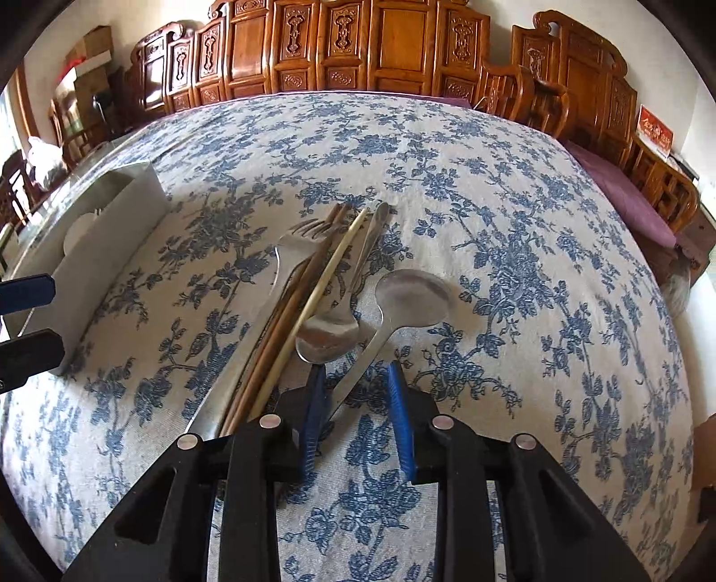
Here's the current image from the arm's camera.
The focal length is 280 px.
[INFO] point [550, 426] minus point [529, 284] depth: -55 millimetres
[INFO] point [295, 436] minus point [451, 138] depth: -234 millimetres
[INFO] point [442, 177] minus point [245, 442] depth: 171 millimetres
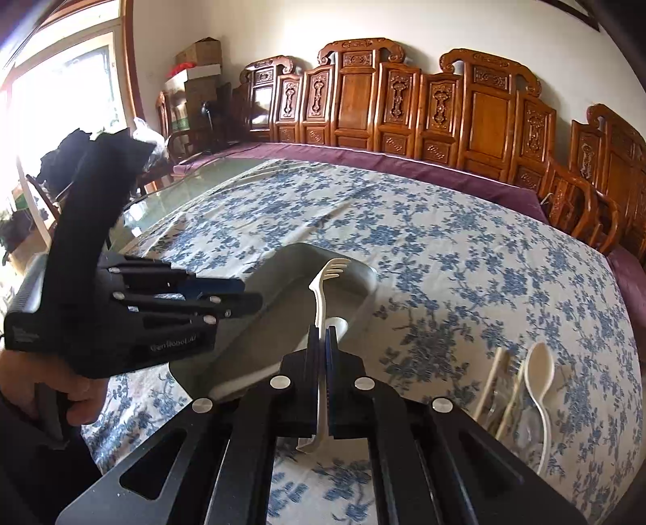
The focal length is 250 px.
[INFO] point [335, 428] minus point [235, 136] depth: -1572 millimetres
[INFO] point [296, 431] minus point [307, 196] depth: -454 millimetres
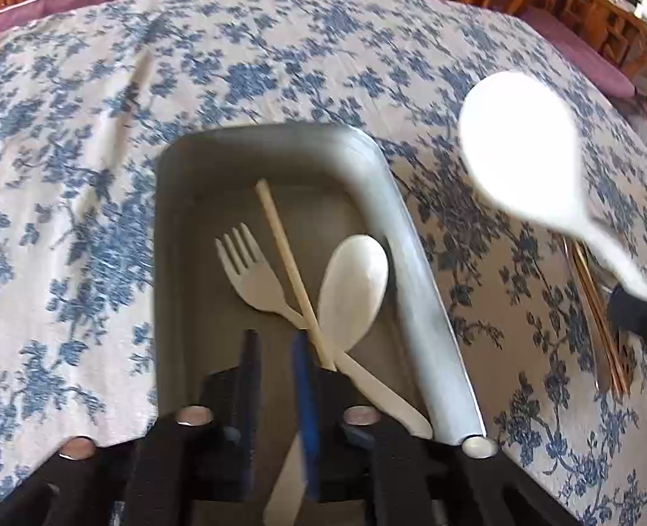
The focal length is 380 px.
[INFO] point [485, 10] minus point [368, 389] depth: 380 millimetres
